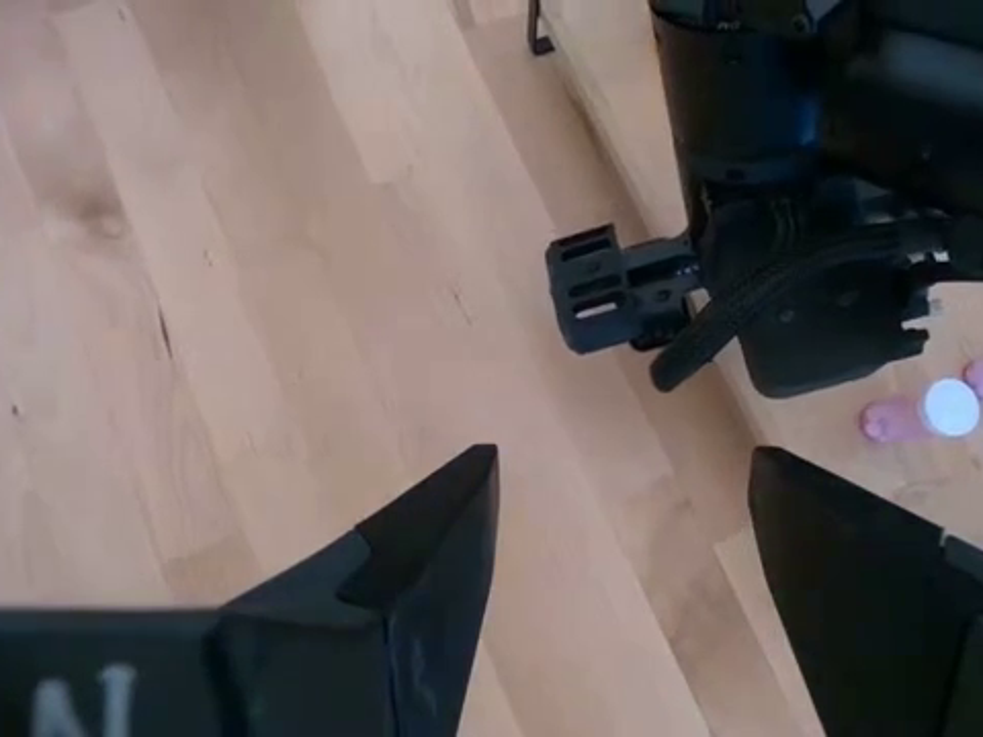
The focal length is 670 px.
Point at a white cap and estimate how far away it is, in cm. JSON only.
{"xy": [951, 402], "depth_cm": 30.1}
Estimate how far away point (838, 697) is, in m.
0.080
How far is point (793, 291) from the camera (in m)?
0.210
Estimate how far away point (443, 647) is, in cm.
7.5
